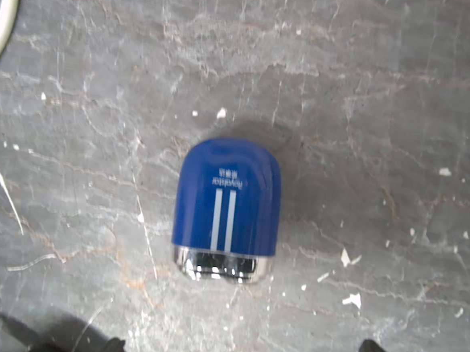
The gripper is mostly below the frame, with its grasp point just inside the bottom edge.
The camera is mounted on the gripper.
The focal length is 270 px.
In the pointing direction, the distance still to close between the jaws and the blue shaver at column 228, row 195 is 5.6cm.
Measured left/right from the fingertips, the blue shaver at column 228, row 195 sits 0.9cm to the left.
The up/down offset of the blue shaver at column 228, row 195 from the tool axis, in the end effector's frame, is 2.9cm up.
